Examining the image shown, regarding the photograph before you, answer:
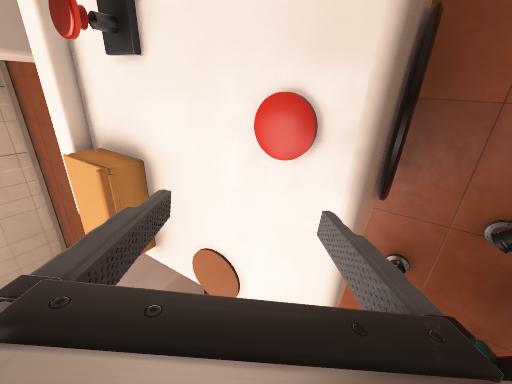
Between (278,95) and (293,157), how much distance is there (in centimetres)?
6.4

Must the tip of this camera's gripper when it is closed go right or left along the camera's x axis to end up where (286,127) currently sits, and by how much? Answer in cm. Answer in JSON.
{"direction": "right", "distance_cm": 3.9}

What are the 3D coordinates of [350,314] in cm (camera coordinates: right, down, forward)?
(3.0, 3.8, 7.5)

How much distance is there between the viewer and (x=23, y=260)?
3.102 meters

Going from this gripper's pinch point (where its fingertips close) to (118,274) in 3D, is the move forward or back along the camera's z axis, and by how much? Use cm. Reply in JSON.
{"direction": "back", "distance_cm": 8.8}

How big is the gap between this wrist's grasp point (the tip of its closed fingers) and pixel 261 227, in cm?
11.9

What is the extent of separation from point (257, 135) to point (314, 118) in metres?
0.066

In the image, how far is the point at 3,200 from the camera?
9.172 feet

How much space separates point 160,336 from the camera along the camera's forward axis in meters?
0.058

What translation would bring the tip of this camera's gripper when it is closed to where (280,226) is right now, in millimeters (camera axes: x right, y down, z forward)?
(39, 25, 98)

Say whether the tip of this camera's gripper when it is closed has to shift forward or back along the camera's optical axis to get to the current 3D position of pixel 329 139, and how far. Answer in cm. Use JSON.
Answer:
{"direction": "forward", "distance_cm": 3.1}

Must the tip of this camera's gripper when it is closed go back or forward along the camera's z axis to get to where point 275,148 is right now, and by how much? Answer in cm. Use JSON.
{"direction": "forward", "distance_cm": 5.2}

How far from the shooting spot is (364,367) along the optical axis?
0.195 ft

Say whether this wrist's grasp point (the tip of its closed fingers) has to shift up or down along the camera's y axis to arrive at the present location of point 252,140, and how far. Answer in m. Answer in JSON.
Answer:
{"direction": "up", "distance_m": 0.080}

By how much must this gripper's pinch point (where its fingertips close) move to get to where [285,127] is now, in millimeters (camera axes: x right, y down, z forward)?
(38, -84, 36)

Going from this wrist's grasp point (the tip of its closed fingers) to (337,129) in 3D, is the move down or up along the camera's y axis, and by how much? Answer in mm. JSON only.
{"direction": "up", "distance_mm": 79}

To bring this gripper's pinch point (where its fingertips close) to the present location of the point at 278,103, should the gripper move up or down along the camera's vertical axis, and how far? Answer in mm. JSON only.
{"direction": "up", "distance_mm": 108}

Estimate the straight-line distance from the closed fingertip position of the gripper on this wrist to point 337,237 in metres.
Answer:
0.077

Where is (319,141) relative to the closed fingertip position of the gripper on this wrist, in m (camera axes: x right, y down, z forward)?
(0.072, -0.070, 0.037)

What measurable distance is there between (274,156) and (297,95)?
0.067 metres
